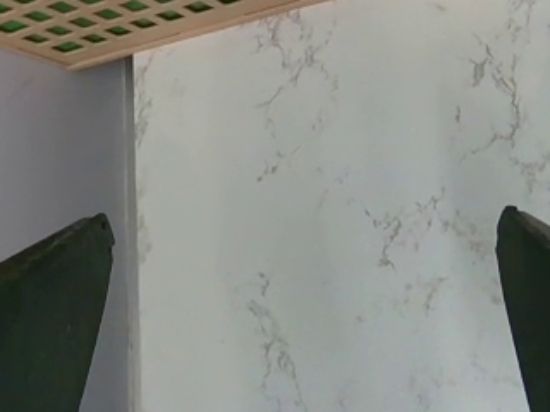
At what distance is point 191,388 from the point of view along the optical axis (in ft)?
1.251

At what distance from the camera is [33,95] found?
0.432m

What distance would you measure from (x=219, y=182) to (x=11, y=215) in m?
0.129

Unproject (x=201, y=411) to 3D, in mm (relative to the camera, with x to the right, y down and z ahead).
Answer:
(-39, 110, 376)

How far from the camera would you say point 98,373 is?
44.5cm

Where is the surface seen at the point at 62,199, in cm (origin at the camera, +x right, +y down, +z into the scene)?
(-13.6, -0.5, 44.0)

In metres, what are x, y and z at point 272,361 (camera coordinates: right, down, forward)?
(-0.001, 0.079, 0.354)

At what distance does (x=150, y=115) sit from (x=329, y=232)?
0.146 meters

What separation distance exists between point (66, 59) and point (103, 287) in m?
0.334

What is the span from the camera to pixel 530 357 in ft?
0.423

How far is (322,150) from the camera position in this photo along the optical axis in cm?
34.8

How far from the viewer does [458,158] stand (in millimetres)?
308

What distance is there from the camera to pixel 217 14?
37.6 centimetres

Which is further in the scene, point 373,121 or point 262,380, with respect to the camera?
point 262,380

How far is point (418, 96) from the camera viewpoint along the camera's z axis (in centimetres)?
32.0

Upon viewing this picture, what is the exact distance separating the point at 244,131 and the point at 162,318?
118 millimetres

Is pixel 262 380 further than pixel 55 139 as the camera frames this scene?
No

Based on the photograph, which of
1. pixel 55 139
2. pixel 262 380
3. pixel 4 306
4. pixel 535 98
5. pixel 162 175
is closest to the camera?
pixel 4 306

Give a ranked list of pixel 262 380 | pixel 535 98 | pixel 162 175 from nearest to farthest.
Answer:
pixel 535 98 → pixel 262 380 → pixel 162 175

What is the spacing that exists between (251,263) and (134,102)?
0.451ft

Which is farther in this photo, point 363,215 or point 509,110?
point 363,215

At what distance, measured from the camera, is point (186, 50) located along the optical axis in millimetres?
406

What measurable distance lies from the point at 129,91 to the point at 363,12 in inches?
7.38
